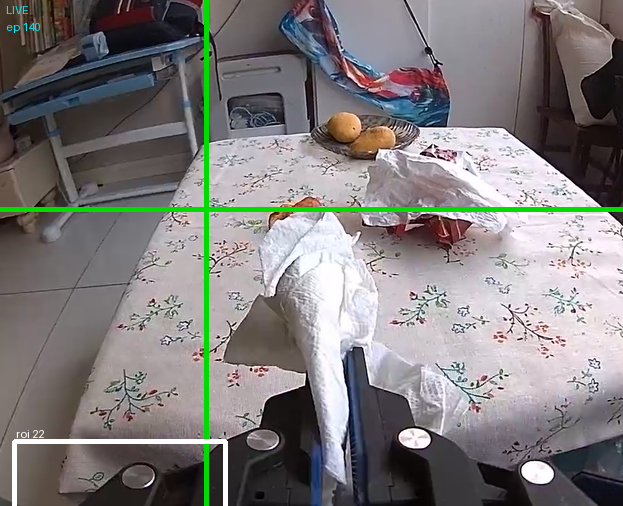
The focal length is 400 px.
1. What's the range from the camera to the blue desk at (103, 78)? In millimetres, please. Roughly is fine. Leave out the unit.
1012
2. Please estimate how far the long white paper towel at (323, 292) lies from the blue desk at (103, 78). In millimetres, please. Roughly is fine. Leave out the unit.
1226
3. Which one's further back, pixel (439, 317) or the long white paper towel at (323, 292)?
pixel (439, 317)
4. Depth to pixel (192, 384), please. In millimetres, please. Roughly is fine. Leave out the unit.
227
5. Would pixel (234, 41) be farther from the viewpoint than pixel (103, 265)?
yes
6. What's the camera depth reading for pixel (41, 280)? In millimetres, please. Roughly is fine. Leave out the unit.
1078
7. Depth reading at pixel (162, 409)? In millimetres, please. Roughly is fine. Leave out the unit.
211
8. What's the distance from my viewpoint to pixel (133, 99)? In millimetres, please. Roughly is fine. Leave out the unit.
1417
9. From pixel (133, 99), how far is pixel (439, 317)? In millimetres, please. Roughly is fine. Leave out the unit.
1554
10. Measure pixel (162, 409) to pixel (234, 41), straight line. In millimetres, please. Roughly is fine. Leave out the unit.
1484
